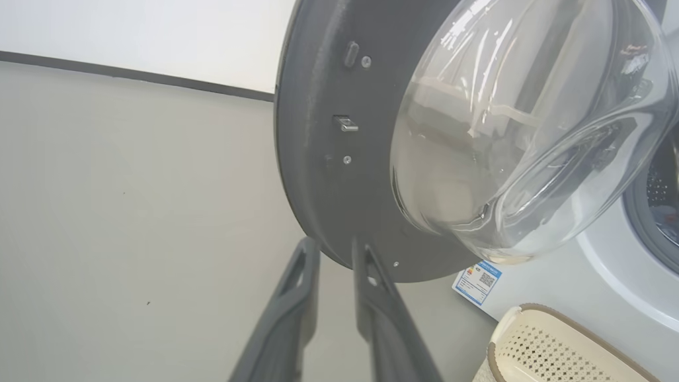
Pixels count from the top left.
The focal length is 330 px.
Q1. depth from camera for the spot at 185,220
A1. Around 770 millimeters

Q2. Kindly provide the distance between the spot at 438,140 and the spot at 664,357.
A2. Around 548 millimeters

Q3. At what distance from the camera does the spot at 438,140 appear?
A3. Around 253 millimeters

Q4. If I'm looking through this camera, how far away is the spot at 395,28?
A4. Around 211 millimeters

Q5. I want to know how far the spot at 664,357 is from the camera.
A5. Around 456 millimeters

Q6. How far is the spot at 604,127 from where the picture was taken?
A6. Around 255 millimeters

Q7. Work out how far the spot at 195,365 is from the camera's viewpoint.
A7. Around 515 millimeters

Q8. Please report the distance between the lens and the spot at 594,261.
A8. Around 495 millimeters

